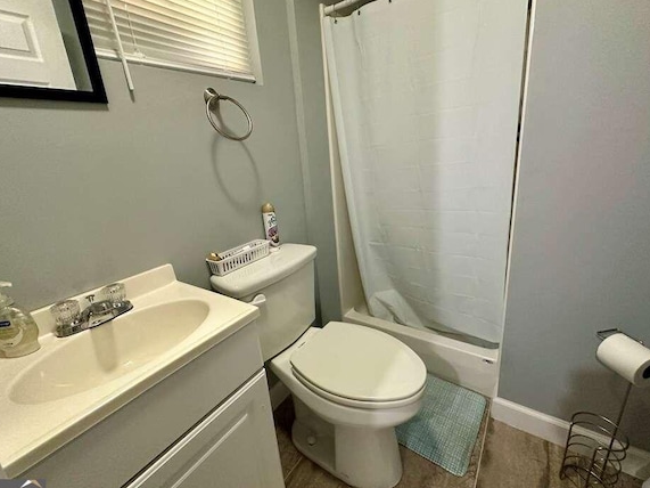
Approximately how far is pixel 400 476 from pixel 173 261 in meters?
1.12

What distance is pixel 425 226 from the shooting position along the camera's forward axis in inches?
52.6

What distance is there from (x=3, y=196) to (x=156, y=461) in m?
0.65

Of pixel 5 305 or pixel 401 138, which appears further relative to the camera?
pixel 401 138

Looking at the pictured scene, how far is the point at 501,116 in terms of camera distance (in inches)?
40.6

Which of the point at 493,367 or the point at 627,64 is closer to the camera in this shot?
the point at 627,64

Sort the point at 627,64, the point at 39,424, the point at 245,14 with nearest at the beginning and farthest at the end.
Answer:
the point at 39,424 → the point at 627,64 → the point at 245,14

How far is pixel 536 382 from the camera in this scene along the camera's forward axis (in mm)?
1163

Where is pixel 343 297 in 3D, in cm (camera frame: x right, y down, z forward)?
(11, 29, 166)

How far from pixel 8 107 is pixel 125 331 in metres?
0.58

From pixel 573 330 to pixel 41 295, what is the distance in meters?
1.61

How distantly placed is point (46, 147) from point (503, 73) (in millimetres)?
1374

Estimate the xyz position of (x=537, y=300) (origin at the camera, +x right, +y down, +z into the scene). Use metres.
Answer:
(0.78, 0.20, 1.07)

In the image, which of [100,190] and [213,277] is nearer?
[100,190]

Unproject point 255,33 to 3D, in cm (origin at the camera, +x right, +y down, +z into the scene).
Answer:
(-27, -81, 110)

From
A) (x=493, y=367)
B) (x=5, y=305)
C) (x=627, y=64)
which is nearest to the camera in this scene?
(x=5, y=305)

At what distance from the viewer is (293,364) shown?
105 cm

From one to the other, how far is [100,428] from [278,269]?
2.04ft

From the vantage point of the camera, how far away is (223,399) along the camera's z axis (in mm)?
700

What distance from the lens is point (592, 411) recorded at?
108cm

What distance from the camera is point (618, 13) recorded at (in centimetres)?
75

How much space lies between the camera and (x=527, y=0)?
89cm

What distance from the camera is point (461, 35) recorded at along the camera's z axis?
3.35 ft
